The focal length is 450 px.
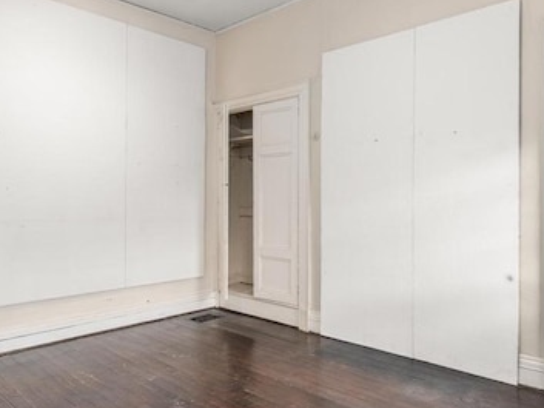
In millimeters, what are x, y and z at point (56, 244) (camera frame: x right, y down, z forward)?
(-1867, 346, 3759)

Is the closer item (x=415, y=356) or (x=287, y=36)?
(x=415, y=356)

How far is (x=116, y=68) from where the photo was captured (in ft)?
13.7

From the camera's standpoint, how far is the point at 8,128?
3476 millimetres

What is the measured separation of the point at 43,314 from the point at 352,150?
3.01 meters

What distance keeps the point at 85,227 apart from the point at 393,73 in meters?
2.95

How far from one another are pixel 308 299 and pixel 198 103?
242 centimetres

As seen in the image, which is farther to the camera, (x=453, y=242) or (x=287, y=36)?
(x=287, y=36)

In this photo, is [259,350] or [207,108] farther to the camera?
[207,108]

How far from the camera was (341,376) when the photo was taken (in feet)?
10.6

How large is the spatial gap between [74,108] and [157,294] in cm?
202

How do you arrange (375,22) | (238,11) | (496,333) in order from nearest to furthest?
1. (496,333)
2. (375,22)
3. (238,11)

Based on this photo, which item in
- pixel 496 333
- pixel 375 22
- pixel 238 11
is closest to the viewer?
pixel 496 333

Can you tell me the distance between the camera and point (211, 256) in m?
5.12

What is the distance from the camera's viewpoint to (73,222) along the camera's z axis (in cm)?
387

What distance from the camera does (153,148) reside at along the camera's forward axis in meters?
4.52

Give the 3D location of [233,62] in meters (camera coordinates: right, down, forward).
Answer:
(-0.44, -1.57, 4.95)

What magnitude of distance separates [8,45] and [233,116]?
269 centimetres

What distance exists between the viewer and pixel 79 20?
12.8ft

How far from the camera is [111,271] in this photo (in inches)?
163

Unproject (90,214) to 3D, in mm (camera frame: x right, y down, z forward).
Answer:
(-1665, 99, 3991)

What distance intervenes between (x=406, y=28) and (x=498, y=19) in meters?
0.69

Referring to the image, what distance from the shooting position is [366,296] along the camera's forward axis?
3835 mm
